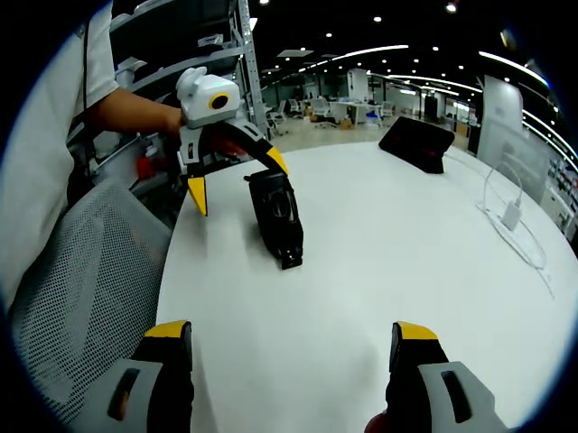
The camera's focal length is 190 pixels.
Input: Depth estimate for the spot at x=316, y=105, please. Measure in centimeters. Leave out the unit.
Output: 429.7
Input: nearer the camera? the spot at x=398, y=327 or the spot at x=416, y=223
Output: spot at x=398, y=327
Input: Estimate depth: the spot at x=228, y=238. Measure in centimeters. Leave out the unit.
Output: 25.0
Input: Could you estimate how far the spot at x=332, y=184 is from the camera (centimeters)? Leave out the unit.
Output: 33.5
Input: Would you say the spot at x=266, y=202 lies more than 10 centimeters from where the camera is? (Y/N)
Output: Y
